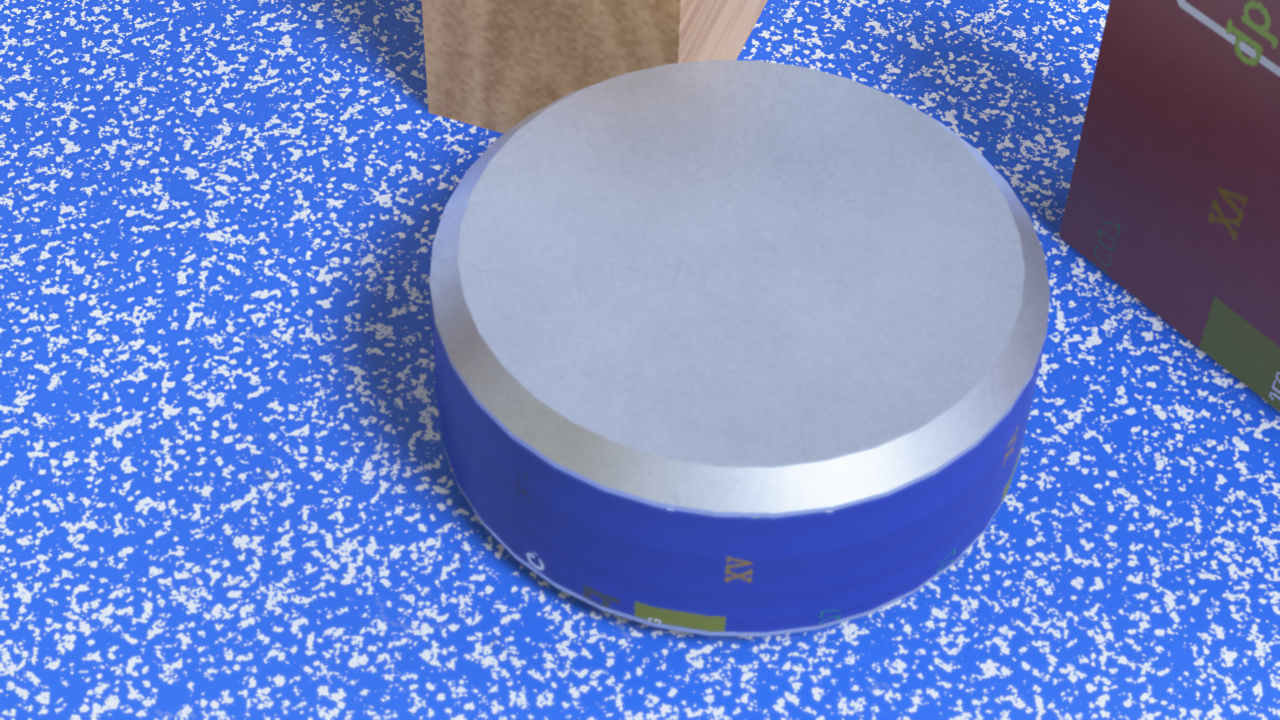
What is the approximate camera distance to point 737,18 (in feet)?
1.290

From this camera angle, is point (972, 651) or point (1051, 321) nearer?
point (972, 651)

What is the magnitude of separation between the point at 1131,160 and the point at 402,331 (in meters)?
0.112

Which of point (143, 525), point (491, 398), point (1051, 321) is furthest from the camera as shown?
point (1051, 321)

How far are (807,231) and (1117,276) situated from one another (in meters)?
0.066

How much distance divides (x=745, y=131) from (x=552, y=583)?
70 millimetres

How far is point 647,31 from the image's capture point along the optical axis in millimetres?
361

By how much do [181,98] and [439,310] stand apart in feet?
0.313

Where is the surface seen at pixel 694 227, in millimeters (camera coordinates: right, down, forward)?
(7, -18, 326)

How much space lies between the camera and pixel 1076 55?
404mm

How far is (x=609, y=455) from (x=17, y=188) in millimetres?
129

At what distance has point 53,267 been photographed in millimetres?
366

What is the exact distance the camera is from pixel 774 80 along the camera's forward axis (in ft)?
1.135

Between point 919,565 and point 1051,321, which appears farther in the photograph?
point 1051,321

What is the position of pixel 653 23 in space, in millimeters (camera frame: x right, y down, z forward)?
(2, -51, 359)

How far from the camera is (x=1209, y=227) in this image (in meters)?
0.344

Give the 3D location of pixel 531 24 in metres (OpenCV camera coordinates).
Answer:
(-0.017, -0.052, 0.368)

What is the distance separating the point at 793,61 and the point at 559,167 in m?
0.081

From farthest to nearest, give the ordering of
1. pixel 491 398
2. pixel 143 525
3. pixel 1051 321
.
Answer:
pixel 1051 321, pixel 143 525, pixel 491 398

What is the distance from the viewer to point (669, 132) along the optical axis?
338 millimetres

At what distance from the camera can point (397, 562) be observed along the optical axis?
1.084 feet

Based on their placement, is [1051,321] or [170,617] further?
[1051,321]

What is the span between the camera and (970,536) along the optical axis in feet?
1.070
